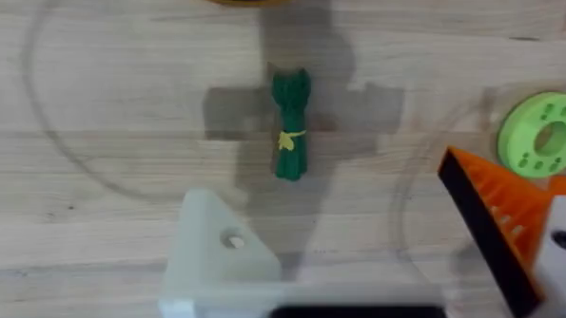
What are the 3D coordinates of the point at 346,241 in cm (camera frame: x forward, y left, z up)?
(36.8, -6.8, -8.8)

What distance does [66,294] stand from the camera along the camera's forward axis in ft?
1.12

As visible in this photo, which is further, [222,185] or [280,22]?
[222,185]

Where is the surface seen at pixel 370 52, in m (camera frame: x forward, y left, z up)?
(0.320, -0.080, 0.097)

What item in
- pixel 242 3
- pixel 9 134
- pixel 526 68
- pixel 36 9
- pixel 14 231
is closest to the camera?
pixel 242 3

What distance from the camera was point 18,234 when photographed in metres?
0.32

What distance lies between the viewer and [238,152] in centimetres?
32.8

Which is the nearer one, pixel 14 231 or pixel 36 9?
pixel 36 9

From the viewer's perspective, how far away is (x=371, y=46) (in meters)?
0.32

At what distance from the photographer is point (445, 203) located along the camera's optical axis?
373 millimetres

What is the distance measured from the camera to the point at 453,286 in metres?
0.40

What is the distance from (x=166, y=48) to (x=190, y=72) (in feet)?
0.09

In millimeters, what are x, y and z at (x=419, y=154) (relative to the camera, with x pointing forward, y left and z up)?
(354, -139, 5)

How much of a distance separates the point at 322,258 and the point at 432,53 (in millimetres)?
231

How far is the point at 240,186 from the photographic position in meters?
0.34

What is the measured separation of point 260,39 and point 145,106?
0.12 metres

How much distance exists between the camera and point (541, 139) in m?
0.35

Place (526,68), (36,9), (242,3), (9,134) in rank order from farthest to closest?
(526,68)
(9,134)
(36,9)
(242,3)

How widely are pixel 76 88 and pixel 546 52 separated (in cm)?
43.8

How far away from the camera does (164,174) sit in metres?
0.32

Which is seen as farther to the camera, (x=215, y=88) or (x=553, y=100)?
(x=553, y=100)

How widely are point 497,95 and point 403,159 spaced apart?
0.11m

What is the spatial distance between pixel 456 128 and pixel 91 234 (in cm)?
37.3
